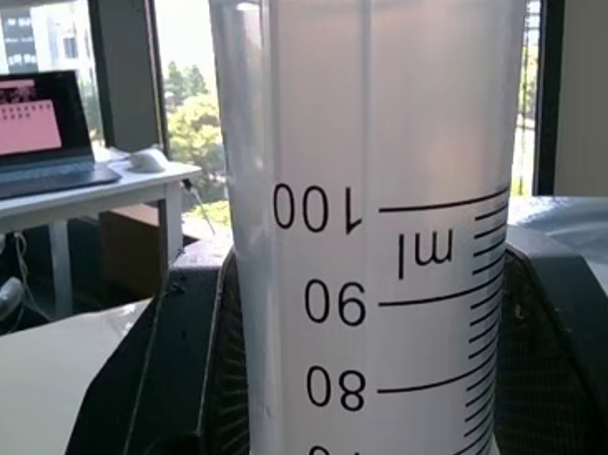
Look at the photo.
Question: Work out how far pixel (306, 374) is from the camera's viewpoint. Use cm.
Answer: 7.6

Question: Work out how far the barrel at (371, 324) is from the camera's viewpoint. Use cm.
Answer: 7.2

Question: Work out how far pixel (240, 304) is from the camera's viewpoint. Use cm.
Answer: 8.4

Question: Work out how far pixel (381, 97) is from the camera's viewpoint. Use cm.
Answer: 6.6

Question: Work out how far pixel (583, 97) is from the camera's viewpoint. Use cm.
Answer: 81.0

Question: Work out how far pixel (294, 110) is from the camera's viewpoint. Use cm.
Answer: 6.8

